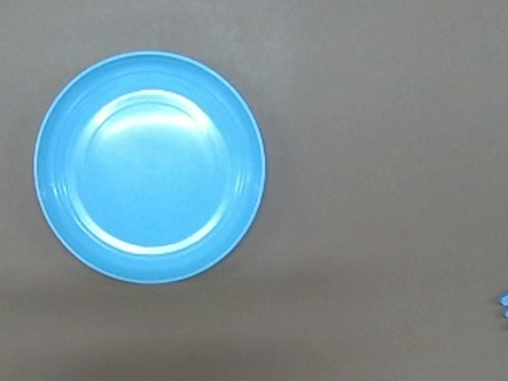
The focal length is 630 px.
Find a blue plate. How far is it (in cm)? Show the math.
Pixel: (150, 164)
Opposite edges: (149, 52), (149, 282)
Size in the image = 282 - 52 = 230 px
Physical size ~ 19.7 cm
Distance = focal length * physical size / size in the image = 630 * 19.7 / 230 = 54.0 cm
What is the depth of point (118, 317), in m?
0.575
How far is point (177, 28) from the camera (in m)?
0.537
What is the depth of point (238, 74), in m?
0.544
